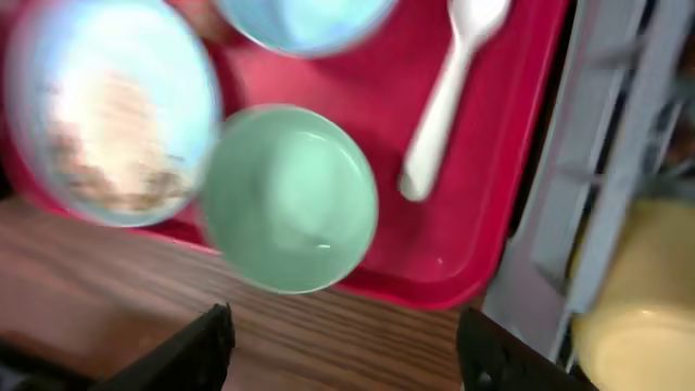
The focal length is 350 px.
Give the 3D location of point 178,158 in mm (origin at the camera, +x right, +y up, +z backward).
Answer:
(-133, 29, -282)

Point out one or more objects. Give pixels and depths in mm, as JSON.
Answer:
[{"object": "green bowl", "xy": [288, 196], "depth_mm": 267}, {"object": "white spoon", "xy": [445, 92], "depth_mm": 228}, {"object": "yellow cup", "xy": [641, 315], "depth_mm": 129}]

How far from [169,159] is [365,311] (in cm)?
19.8

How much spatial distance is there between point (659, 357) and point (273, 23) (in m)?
0.270

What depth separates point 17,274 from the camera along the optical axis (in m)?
0.353

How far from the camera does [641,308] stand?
12.9 centimetres

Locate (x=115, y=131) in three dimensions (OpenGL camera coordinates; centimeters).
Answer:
(-19.3, 5.2, -29.5)

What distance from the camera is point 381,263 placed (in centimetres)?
26.2

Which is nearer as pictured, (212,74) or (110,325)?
(212,74)

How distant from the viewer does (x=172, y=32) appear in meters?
0.264

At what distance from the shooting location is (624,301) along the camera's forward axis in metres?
0.134

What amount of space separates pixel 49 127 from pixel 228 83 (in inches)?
6.82

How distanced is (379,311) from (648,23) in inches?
8.91

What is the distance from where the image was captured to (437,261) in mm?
253

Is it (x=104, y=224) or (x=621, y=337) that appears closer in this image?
(x=621, y=337)

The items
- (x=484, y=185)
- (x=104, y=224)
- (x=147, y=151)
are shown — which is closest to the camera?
(x=484, y=185)

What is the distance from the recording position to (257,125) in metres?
0.237

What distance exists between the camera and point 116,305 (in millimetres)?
329
